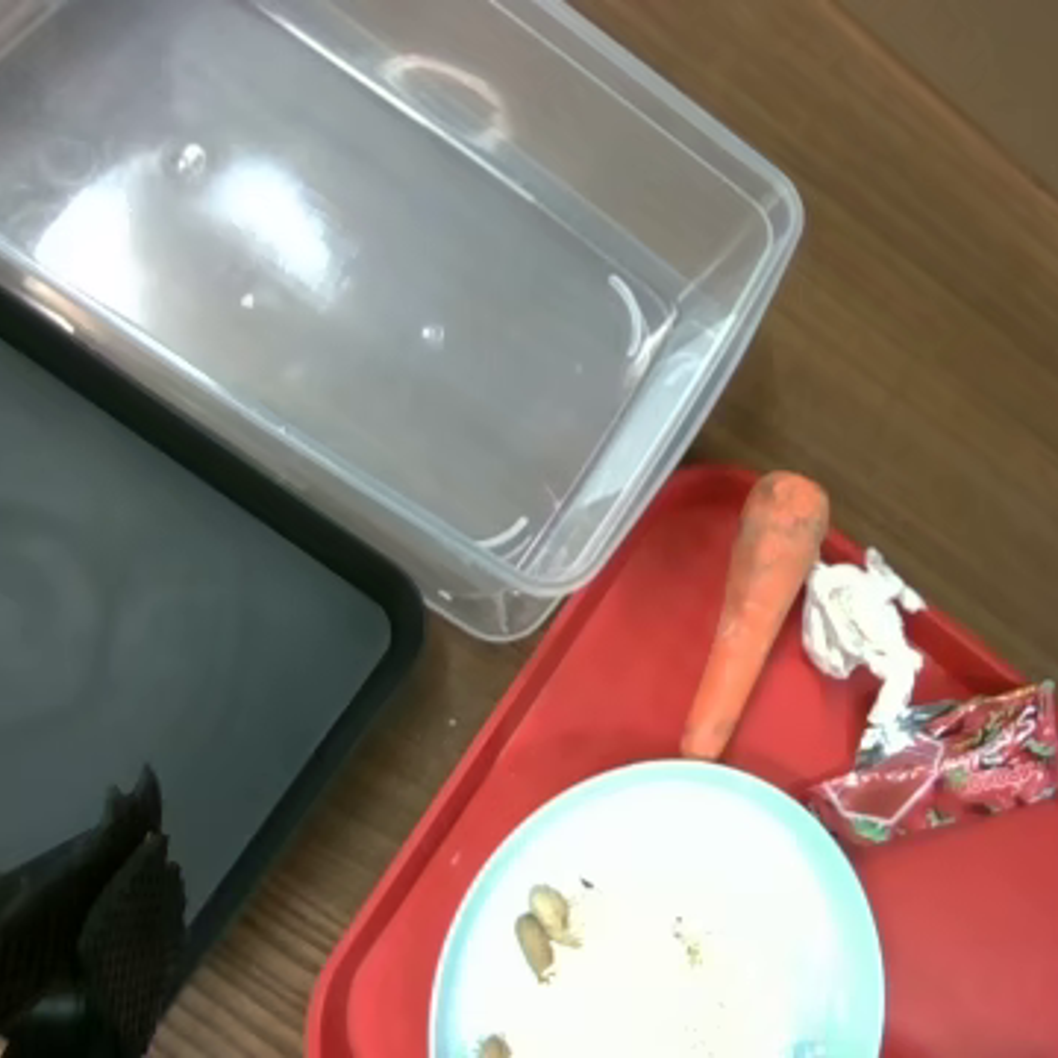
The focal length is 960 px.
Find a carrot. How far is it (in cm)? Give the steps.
Location: (786, 509)
Endpoints: (723, 747), (796, 478)
Span in pixels = sqrt((796 - 723)^2 + (747 - 478)^2) = 279 px
Physical span ≈ 11.5 cm
Depth = focal length * physical span / span in pixels = 960 * 11.5 / 279 = 39.6 cm
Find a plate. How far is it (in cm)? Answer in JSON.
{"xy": [674, 833], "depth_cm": 38.7}
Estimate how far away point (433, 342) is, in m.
0.404
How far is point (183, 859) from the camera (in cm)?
34.0
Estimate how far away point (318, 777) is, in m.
0.352
